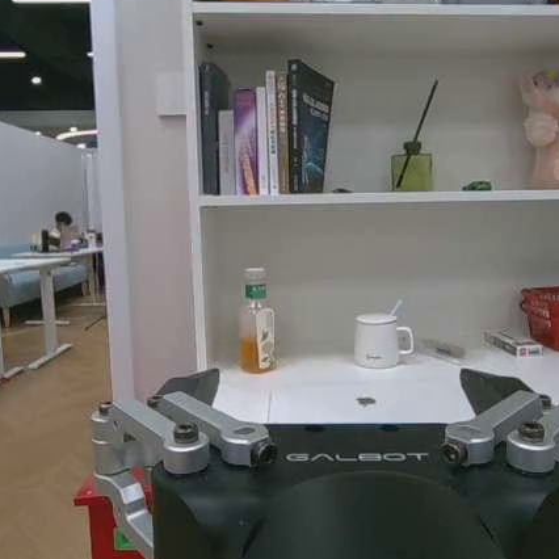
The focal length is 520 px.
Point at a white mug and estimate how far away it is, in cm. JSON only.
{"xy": [378, 351], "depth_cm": 101.7}
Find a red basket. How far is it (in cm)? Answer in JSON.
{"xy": [553, 309], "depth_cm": 109.3}
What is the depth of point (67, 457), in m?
2.27
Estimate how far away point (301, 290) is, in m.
1.23
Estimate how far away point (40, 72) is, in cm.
615.7
